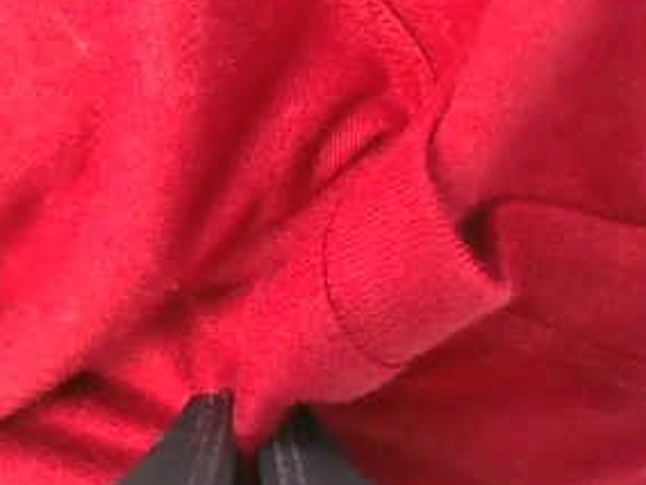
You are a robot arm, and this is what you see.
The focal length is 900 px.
quick q: the spot at pixel x=299, y=222 under 2 inches from the cam? Yes or no? Answer: No.
Find the distance between the spot at pixel x=626, y=114 and the camera. Answer: 4.5 inches.
Where along the depth axis is the spot at pixel x=638, y=283, counting from the camera? Answer: 4.7 inches.
Is the spot at pixel x=233, y=30 more distant from the camera than 3 inches? Yes or no? Answer: Yes.
please estimate depth for the spot at pixel x=330, y=451 Answer: 4.4 inches.
